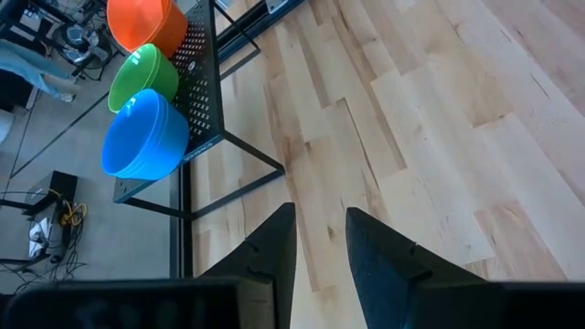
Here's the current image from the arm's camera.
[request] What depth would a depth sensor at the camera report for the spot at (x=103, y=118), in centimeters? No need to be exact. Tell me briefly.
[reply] The spot at (x=103, y=118) sits about 315 centimetres away.
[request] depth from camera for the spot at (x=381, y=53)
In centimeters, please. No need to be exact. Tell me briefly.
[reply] About 46 centimetres.
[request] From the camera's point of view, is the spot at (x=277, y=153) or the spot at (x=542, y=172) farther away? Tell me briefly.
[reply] It's the spot at (x=277, y=153).
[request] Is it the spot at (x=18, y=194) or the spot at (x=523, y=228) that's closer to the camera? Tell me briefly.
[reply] Looks like the spot at (x=523, y=228).
